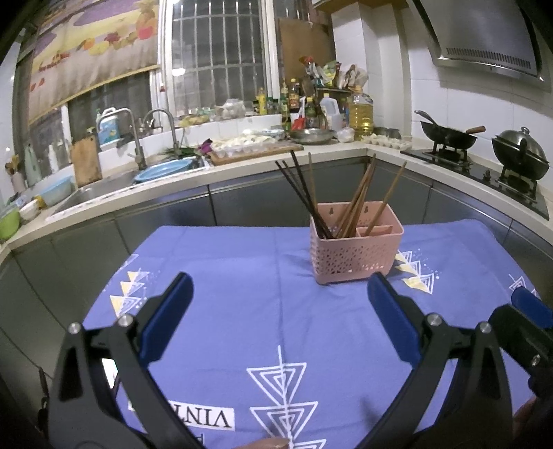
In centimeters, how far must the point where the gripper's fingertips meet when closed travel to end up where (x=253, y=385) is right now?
20.7

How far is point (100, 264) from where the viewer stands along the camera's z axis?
59.8 centimetres

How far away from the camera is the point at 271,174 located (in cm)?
78.8

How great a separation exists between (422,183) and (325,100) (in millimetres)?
770

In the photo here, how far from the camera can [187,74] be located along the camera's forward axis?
1.050m

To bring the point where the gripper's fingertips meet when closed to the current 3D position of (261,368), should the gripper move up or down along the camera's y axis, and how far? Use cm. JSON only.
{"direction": "down", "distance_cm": 17.0}

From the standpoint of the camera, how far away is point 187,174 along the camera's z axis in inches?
27.14

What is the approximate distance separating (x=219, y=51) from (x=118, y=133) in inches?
34.01

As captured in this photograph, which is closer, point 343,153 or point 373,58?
point 343,153

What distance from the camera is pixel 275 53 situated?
110.5 cm

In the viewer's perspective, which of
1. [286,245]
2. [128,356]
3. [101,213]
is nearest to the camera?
[128,356]

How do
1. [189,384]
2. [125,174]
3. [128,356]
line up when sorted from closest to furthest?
[128,356] < [189,384] < [125,174]

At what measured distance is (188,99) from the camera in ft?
3.681

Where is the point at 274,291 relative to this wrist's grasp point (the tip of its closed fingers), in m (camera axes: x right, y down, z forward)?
(-0.008, 0.095, 0.241)

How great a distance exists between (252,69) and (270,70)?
0.174m

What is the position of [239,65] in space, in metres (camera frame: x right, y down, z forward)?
(-0.273, -1.084, 1.184)

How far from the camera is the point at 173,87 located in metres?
1.020

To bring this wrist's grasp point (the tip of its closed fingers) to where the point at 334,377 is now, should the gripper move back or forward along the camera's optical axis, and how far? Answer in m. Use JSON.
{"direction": "forward", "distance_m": 0.090}

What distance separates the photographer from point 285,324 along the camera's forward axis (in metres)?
0.306

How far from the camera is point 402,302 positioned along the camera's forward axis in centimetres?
8.1

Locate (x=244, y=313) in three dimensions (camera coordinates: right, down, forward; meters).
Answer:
(-0.056, 0.156, 0.328)

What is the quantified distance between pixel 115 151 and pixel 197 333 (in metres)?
1.117

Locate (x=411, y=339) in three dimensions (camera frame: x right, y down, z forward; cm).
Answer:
(5.2, 4.7, 6.2)

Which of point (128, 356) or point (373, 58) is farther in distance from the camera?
point (373, 58)

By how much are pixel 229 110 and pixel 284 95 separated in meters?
0.405

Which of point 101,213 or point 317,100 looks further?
point 317,100

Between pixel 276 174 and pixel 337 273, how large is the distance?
524mm
